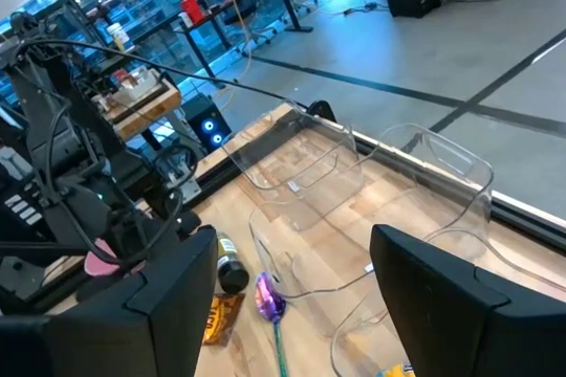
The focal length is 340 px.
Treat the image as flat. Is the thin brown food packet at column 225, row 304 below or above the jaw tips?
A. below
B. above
A. below

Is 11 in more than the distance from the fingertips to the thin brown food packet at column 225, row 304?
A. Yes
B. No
B. No

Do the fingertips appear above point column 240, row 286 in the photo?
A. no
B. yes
B. yes

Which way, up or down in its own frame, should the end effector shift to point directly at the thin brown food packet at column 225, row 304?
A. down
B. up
A. down

